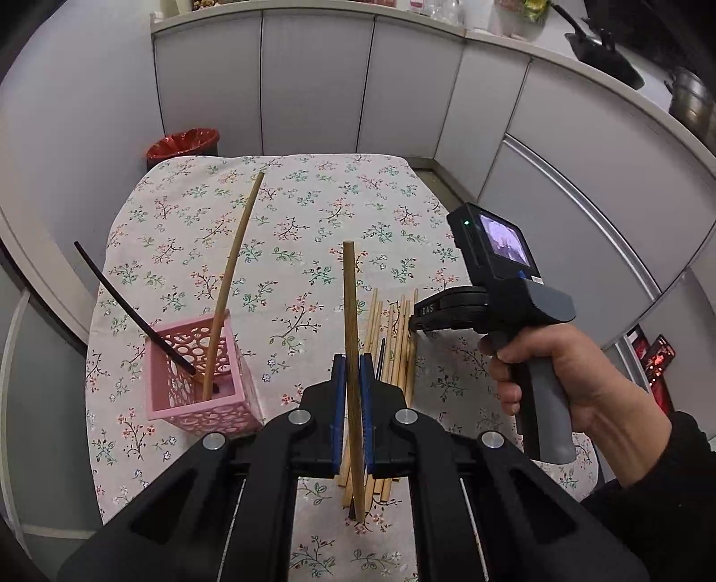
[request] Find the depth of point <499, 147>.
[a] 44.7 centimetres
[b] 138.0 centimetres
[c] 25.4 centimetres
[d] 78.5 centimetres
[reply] d
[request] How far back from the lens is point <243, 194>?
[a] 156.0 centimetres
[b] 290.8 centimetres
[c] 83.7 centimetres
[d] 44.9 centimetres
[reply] d
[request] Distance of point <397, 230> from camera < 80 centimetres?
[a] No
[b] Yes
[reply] b
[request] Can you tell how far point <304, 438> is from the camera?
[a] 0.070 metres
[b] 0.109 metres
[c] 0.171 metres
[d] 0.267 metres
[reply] a
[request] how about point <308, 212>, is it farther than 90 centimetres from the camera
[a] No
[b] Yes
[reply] a
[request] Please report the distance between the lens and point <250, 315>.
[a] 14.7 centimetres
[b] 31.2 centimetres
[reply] b
